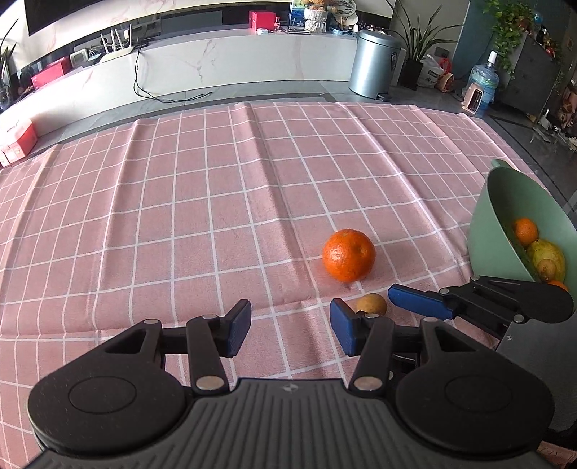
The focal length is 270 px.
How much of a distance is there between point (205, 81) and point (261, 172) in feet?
4.395

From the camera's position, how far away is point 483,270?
8.03 inches

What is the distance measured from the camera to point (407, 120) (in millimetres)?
417

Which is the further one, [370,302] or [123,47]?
[123,47]

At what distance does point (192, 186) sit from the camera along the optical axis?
27.5 centimetres

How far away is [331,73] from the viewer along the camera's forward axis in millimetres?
1418

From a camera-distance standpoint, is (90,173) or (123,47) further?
(123,47)

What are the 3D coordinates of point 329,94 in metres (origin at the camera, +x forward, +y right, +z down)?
(1.338, 0.225, -0.823)

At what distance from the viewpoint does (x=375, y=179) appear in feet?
1.003

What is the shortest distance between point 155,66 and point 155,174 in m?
1.289

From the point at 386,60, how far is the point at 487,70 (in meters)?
1.249

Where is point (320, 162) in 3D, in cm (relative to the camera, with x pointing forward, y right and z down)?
(31.4, 3.7, -9.4)

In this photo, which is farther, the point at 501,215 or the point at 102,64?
the point at 102,64

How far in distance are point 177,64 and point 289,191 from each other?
1363 millimetres

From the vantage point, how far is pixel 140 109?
1152mm

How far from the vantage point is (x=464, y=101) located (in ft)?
5.369

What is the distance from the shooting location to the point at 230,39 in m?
1.101

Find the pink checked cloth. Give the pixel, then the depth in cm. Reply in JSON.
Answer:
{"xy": [180, 216], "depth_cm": 25.0}
